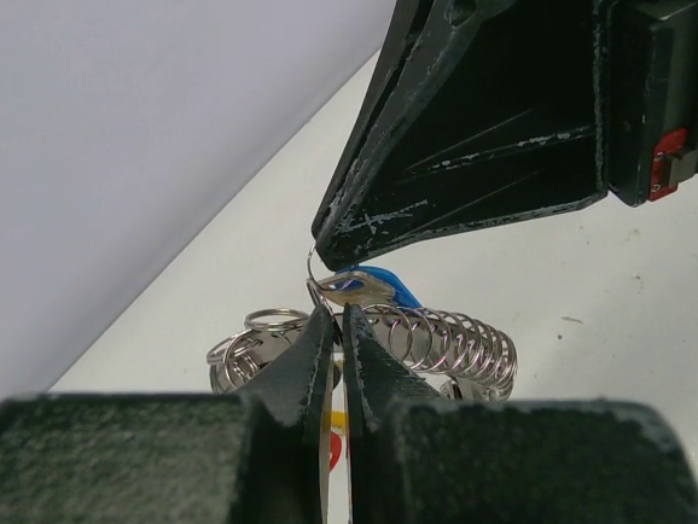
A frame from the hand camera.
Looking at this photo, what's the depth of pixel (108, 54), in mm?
about 526mm

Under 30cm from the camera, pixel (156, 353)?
nope

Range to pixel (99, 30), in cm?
about 51.2cm

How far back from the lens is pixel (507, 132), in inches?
about 4.8in

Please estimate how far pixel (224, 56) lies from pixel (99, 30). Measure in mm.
about 147mm

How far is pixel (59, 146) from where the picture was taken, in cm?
about 53.3cm

